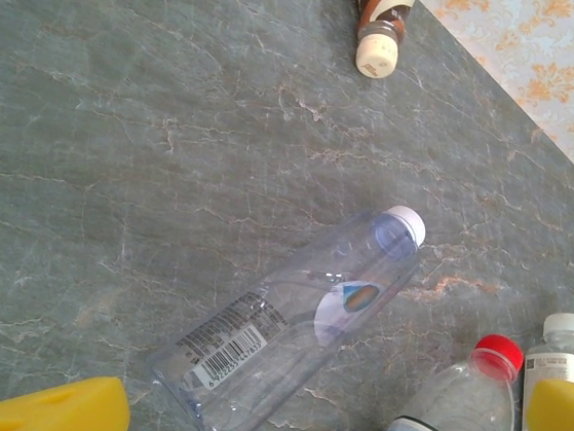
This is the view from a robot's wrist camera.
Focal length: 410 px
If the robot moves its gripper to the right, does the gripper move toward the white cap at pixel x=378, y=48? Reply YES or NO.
YES

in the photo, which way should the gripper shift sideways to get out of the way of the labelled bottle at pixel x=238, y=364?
Right

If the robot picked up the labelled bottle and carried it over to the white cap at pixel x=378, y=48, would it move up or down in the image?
Up

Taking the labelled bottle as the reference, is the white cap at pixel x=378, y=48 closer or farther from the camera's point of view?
Farther

